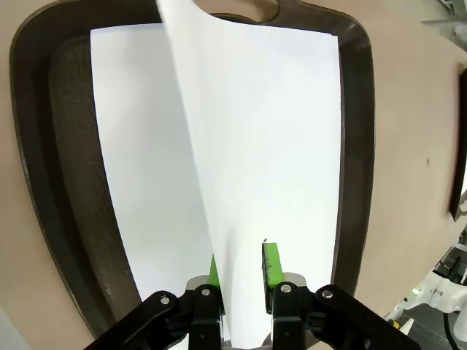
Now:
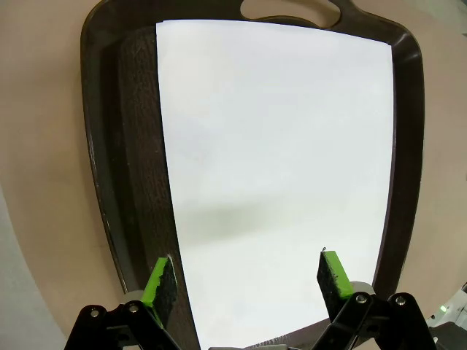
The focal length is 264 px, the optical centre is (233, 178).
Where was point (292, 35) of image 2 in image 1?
[226, 32]
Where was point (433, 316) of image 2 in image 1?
[405, 299]
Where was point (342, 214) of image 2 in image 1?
[290, 211]
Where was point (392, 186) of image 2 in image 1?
[344, 178]
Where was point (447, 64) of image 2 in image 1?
[402, 51]
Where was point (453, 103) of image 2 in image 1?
[409, 90]
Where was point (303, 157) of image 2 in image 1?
[243, 156]
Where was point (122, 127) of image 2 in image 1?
[56, 142]
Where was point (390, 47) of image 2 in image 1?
[335, 37]
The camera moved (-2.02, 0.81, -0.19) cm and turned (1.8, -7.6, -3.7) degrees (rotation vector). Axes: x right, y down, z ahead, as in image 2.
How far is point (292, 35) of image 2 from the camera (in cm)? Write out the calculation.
Same point in image 1: (226, 32)
Lens distortion: too large to triangulate
Estimated depth ~ 17.7 cm
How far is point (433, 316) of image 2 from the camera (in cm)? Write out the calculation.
Same point in image 1: (405, 299)
Lens distortion: too large to triangulate
Estimated depth ~ 70.8 cm
